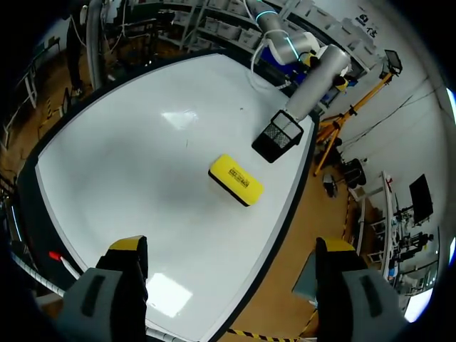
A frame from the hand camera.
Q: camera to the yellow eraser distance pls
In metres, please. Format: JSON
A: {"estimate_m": 0.290}
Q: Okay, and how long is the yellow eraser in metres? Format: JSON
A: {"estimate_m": 0.108}
